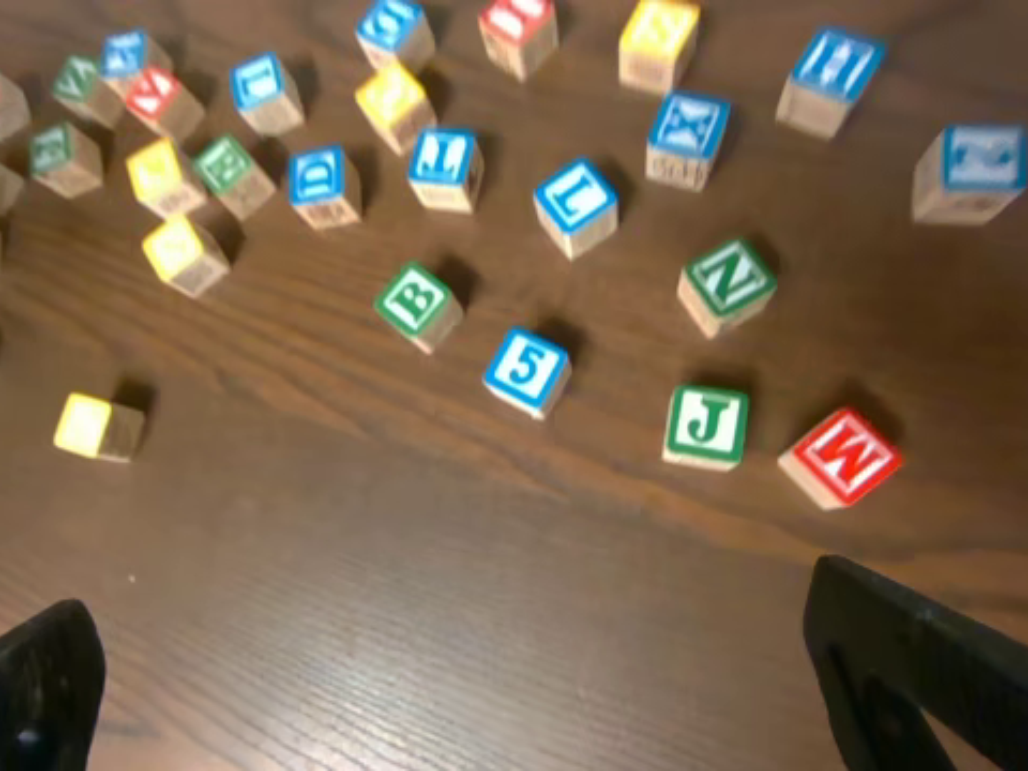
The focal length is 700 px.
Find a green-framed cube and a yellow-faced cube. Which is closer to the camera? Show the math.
Green-framed cube: pixel (727, 285), depth ≈ 30.4 cm
Yellow-faced cube: pixel (395, 103), depth ≈ 37.1 cm
Depths: 30.4 < 37.1
Answer: green-framed cube
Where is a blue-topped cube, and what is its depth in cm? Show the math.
Location: (532, 367)
Edges: (497, 355), (561, 390)
Size in the image = √((561 - 497)² + (390 - 355)²) = 73 px
Physical size ≈ 3.3 cm
Depth = focal length · physical size / size in the image = 700 · 3.3 / 73 = 31.6 cm
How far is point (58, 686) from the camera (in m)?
0.085
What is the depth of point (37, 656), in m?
0.081
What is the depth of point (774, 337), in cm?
32.3
